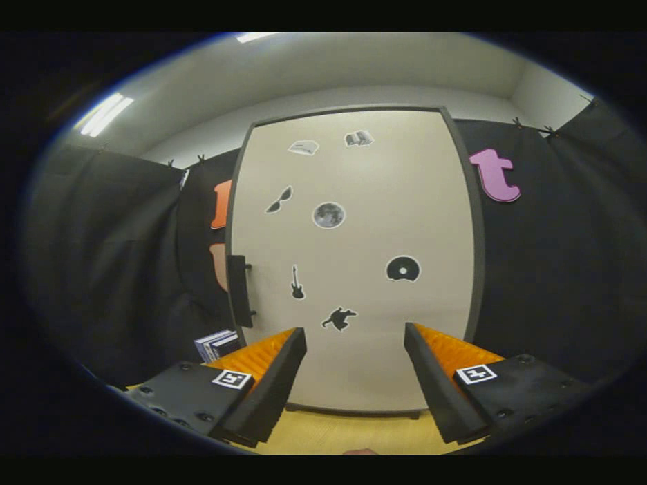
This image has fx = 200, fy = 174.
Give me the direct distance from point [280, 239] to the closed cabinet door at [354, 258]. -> 4.7 inches.
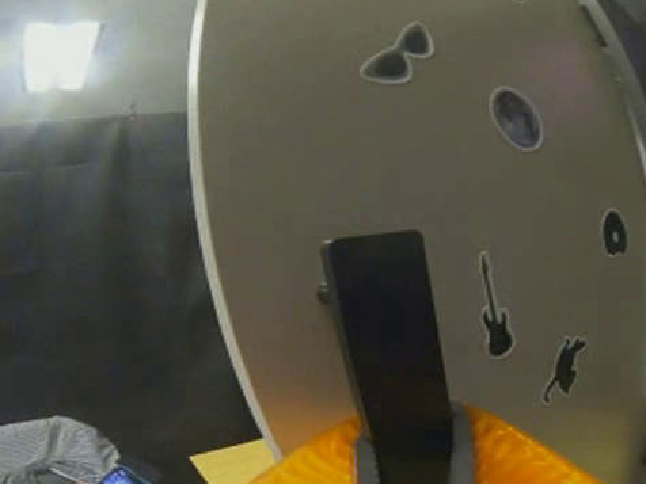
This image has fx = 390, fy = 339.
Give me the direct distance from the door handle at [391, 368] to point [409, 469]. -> 1.4 inches.
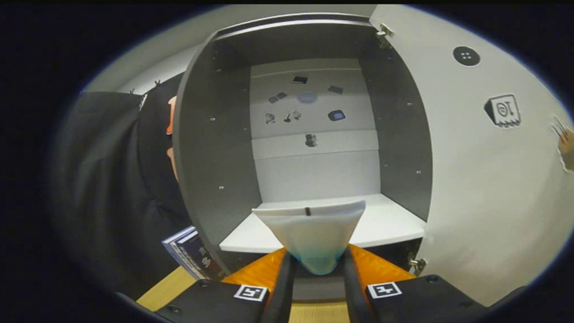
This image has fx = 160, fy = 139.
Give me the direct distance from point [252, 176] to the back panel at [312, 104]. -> 12.9 inches.
